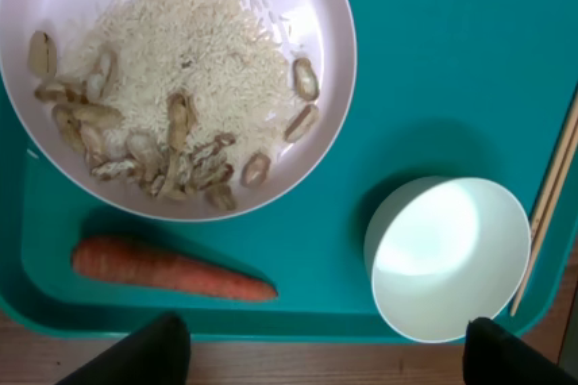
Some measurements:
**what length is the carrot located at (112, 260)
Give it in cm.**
11.4cm.

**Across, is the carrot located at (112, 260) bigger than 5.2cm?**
Nope.

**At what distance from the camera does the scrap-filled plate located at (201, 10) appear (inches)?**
9.6in.

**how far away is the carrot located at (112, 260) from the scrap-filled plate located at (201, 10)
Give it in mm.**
149mm.

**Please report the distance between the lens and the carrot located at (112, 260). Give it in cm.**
24.6cm.

